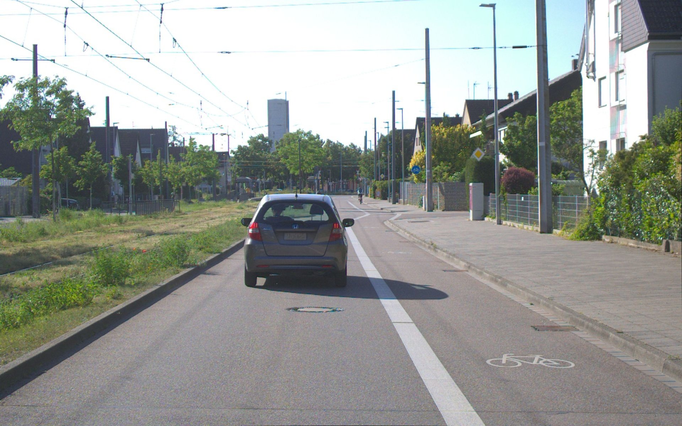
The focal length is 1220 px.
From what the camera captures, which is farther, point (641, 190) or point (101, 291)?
point (641, 190)

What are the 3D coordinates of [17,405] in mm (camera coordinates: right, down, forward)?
(-2271, 1380, 8602)

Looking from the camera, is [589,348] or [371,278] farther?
[371,278]

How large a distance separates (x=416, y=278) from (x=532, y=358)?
35.7ft

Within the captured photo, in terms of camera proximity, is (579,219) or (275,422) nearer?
(275,422)

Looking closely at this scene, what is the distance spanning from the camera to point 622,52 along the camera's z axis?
5090 centimetres

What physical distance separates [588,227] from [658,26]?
14.9 metres

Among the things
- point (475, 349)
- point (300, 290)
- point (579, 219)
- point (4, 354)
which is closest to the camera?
point (4, 354)

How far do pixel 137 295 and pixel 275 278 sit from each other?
9.99 feet

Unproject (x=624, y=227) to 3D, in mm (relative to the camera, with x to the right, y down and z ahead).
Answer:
(7401, 490, 31520)

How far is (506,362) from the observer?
1117 cm

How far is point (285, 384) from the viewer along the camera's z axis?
32.1 feet

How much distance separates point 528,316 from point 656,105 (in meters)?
33.0

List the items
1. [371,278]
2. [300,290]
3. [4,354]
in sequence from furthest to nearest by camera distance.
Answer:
1. [371,278]
2. [300,290]
3. [4,354]

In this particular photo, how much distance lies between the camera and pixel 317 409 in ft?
28.3

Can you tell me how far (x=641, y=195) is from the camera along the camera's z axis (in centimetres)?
2925

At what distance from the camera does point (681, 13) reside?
46.6m

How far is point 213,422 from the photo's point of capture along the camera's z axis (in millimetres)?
8170

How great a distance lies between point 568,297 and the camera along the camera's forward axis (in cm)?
1690

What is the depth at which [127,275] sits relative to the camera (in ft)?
61.8

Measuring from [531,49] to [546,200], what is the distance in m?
5.53

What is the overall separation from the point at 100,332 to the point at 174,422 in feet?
16.2

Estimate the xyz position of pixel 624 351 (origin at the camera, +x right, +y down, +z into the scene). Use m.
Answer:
(2.84, 1.41, 12.08)
